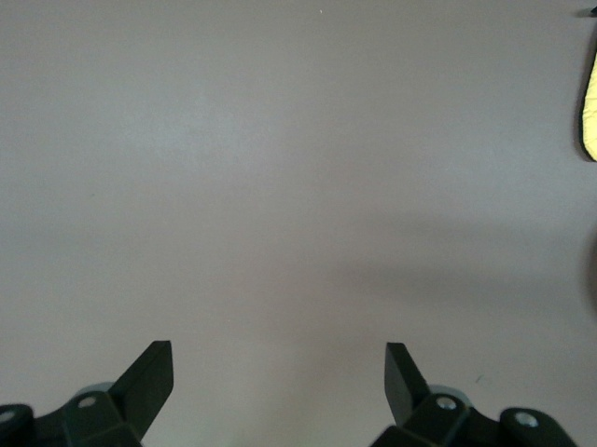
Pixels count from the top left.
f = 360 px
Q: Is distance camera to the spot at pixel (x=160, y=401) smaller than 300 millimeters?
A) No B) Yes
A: B) Yes
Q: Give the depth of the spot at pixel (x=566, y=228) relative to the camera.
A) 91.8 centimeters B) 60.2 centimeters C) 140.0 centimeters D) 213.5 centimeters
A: B) 60.2 centimeters
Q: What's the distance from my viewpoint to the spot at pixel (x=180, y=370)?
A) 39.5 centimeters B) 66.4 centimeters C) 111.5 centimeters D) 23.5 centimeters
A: B) 66.4 centimeters
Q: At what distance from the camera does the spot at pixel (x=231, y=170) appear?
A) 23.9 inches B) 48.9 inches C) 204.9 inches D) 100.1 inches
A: A) 23.9 inches
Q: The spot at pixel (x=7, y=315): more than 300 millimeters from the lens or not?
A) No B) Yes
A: B) Yes
